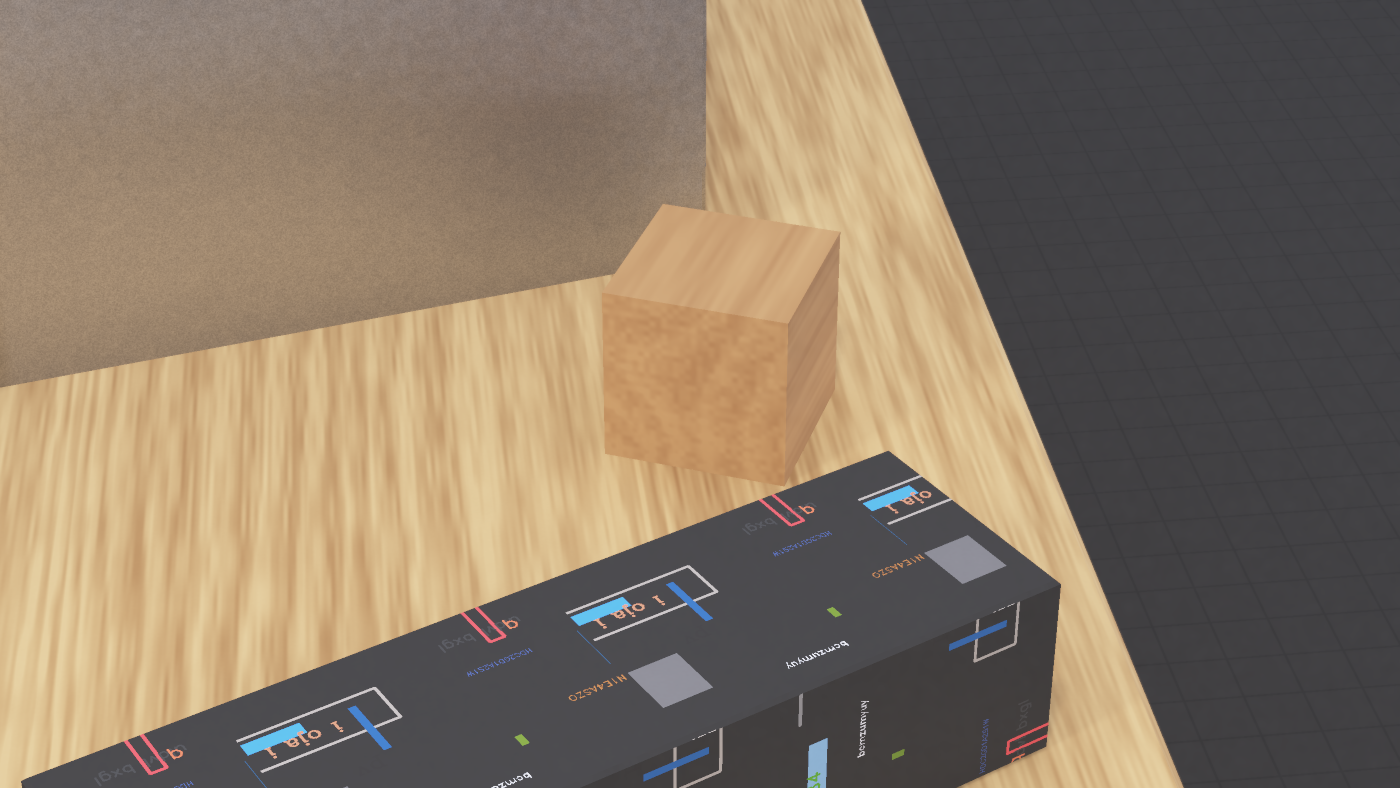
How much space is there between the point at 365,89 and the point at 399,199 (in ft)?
0.098

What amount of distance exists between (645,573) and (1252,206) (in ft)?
6.446

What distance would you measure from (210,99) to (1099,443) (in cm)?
153.3

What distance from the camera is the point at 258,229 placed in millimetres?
631

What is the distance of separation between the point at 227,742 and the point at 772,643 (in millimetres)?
95

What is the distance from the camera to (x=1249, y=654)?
1869 millimetres

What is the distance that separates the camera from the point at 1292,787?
1755 millimetres

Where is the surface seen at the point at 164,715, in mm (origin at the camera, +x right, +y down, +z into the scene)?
(-102, 61, 530)

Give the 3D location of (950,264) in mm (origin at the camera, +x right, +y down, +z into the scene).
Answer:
(61, -31, 676)

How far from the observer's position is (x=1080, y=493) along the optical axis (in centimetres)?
202.9

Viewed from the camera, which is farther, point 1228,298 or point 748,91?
point 1228,298

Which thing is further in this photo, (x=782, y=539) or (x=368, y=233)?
(x=368, y=233)

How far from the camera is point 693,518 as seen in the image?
586 millimetres

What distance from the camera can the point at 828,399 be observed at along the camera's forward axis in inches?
24.55

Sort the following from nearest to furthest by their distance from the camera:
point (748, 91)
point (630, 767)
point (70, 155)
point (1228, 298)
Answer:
point (630, 767) < point (70, 155) < point (748, 91) < point (1228, 298)

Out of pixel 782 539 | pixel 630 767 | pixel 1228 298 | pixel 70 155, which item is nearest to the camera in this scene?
pixel 630 767

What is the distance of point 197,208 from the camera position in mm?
623

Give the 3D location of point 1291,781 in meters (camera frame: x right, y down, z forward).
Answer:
(0.374, 0.245, 1.760)

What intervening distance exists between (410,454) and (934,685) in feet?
0.517

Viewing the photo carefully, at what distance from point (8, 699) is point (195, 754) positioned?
89 mm

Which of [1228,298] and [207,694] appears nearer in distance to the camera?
[207,694]

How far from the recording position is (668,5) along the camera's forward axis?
63.9 cm

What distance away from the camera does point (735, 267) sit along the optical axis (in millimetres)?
593
